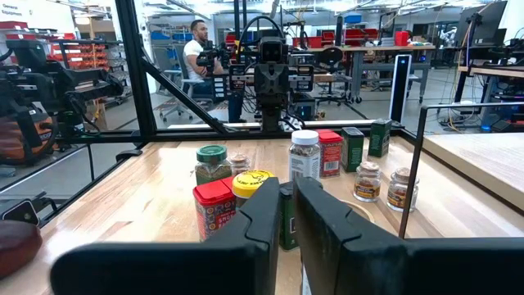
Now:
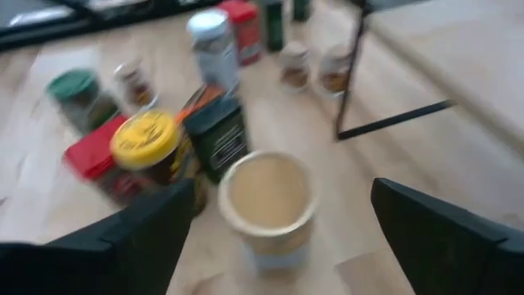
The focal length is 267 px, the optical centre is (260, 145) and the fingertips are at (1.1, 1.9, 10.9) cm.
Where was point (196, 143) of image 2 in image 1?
[282, 202]
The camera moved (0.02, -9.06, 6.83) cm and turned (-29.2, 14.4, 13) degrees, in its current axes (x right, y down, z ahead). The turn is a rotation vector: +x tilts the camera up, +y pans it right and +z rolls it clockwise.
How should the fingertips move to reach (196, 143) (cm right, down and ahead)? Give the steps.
Match in image 1: (282, 202)
Lens distortion: small
With the camera's turn undone = (282, 202) rotated by (29.2, -14.4, -13) degrees = (210, 64)
Parallax in y = 64 − 143 = -79 px
Pixels from centre = 64 − 145 = -81 px
Depth = (focal length × move down − pixels from centre × move ahead) / parallax = (267 × (-9.06) − (-81) × 6.83) / (-79) = (-2419.02 − (-553.23)) / (-79) = -1865.79 / (-79) = 23.6 cm
Right of the camera = (x − centre x) × depth / focal length = (196 − 260) × 23.6 / 267 = -5.7 cm
Down from the camera = (y − centre y) × depth / focal length = (143 − 145) × 23.6 / 267 = -0.2 cm
From the fingertips = (right, down, depth) − fingertips = (-5.7, -0.2, 23.6) − (1.1, 1.9, 10.9) = (-6.8, -2.1, 12.7) cm
Between the fingers? no
